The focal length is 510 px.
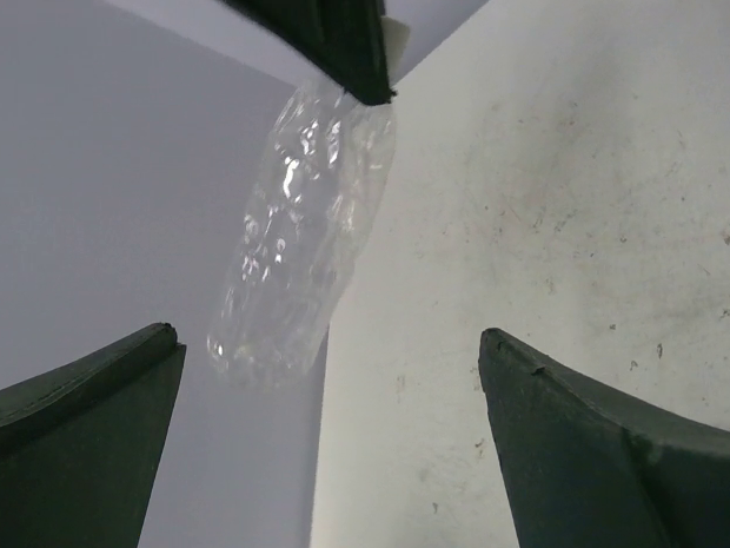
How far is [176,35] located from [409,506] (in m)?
0.812

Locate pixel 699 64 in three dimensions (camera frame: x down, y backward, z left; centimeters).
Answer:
(-17.5, -43.3, -27.9)

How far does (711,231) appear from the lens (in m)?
0.396

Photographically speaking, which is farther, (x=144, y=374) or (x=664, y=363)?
(x=664, y=363)

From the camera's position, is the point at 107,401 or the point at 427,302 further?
the point at 427,302

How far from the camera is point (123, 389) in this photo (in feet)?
0.356

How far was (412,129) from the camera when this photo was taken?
2.579 feet

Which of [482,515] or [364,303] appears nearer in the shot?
[482,515]

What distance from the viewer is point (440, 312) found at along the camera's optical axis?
634 mm

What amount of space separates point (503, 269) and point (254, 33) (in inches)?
23.67

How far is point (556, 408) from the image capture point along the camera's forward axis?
95mm

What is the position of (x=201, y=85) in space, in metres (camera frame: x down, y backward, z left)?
(-0.319, -0.853, 0.277)

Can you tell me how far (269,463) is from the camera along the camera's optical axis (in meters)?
0.765

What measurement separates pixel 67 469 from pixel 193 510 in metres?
0.694

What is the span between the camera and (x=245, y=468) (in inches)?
29.28

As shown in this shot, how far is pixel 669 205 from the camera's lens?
428 mm

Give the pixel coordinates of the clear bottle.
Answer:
(303, 236)

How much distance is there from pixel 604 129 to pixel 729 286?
194mm
